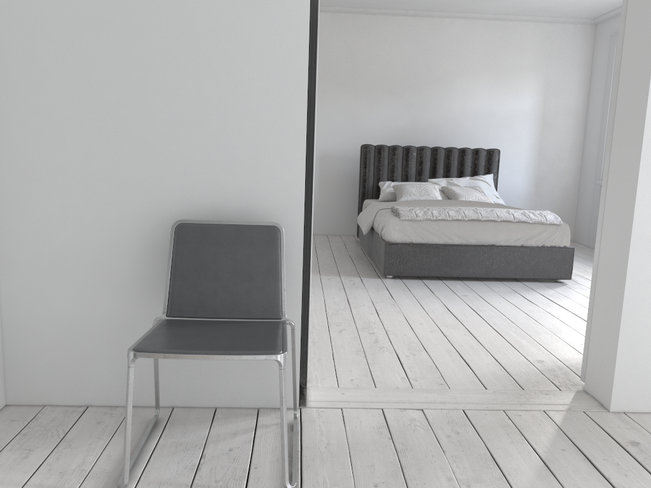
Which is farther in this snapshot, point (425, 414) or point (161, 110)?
point (425, 414)

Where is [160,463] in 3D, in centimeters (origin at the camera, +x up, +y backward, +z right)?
(-75, -192, -56)

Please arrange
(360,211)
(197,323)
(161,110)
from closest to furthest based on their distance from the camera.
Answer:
(197,323) < (161,110) < (360,211)

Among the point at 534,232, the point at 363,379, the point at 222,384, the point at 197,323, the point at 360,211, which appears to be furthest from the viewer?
the point at 360,211

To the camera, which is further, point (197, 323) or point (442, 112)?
point (442, 112)

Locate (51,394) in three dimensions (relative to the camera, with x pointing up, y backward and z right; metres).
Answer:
(-0.63, -2.31, -1.12)

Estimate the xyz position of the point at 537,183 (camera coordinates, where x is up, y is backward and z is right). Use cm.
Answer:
(75, -732, 275)

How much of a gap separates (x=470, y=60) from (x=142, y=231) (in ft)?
19.3

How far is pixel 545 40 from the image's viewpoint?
277 inches

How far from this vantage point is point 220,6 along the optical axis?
210cm

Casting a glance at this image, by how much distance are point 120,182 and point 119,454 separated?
1.00 metres

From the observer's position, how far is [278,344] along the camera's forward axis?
1785mm

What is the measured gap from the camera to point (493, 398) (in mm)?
2513

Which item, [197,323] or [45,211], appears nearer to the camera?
[197,323]

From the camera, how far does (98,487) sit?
5.81 feet

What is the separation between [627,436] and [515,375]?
63 centimetres

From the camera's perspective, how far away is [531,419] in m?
2.33

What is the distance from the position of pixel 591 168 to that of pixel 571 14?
6.16ft

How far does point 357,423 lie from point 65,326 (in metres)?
1.23

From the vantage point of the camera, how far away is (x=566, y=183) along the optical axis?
24.1 ft

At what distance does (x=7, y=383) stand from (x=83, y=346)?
349 millimetres

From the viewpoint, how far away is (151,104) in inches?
84.2

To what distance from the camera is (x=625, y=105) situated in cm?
238
